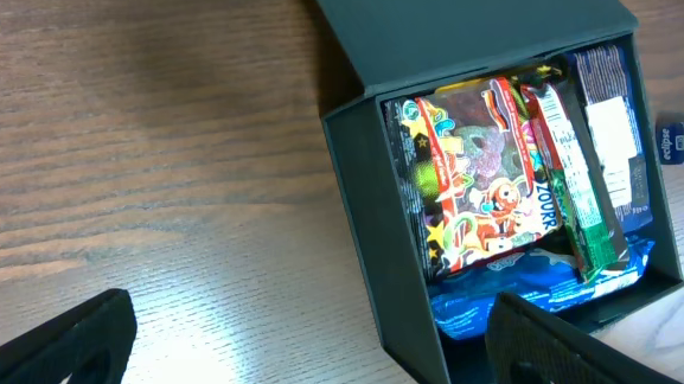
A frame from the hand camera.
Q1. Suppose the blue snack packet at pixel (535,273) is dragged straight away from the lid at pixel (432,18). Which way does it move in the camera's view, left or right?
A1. right

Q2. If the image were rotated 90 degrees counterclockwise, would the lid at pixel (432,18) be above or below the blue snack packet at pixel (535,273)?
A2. below

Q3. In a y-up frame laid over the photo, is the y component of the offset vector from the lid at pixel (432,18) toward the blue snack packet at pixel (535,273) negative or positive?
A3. negative

